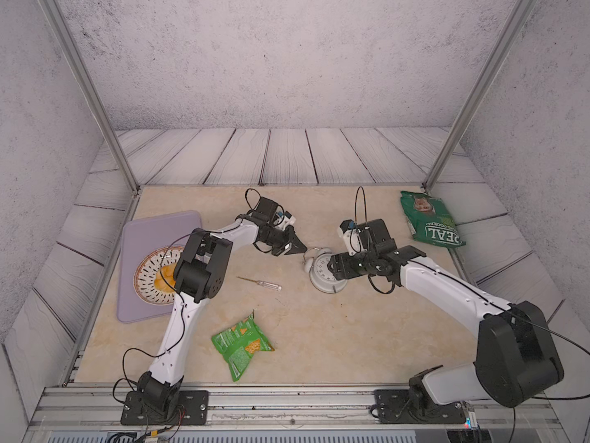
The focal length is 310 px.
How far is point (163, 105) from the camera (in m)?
1.01
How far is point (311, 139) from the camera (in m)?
1.11
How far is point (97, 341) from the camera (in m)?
0.85
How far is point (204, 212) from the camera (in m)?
1.16
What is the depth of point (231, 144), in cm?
112.9
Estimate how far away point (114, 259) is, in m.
1.04
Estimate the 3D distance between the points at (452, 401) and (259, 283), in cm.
53.9
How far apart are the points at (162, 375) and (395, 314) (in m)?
0.65
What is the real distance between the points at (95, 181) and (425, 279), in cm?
96.8
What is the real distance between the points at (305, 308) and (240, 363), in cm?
24.6
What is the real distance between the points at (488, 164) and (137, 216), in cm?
118.1
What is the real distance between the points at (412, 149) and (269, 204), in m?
0.61
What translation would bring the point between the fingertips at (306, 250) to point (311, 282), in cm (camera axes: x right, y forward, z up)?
1.1, -4.3, -9.3
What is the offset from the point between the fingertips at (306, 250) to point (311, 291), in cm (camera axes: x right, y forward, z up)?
0.8, -5.0, -11.8
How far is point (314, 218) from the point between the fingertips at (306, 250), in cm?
16.2
